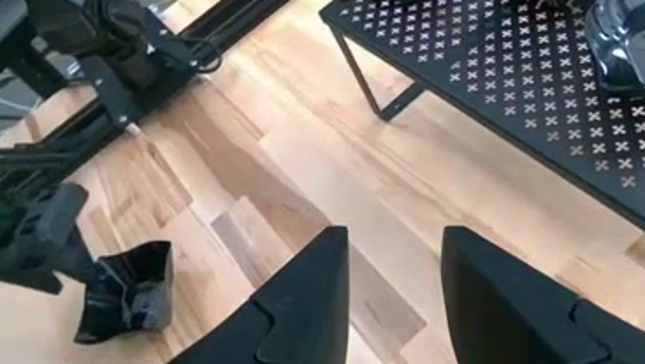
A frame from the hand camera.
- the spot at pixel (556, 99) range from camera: 32.4 cm
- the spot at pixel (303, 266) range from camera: 8.7 cm
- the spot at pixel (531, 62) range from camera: 34.7 cm
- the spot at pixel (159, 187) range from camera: 63.1 cm
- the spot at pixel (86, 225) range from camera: 64.3 cm
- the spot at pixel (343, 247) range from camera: 9.7 cm
